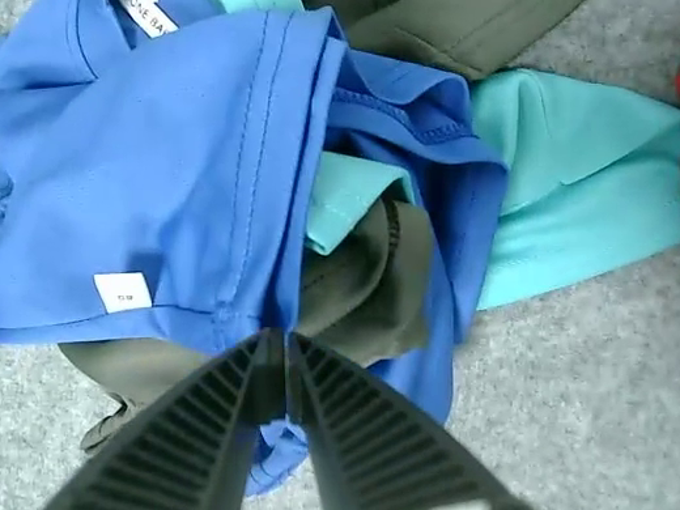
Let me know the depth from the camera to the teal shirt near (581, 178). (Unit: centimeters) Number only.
23.5
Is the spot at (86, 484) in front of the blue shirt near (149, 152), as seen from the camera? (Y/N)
Y
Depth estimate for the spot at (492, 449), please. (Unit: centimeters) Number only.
25.9
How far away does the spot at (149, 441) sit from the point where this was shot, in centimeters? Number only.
9.4
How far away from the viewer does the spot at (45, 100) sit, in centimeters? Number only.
22.7
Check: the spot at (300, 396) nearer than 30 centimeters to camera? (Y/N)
Y
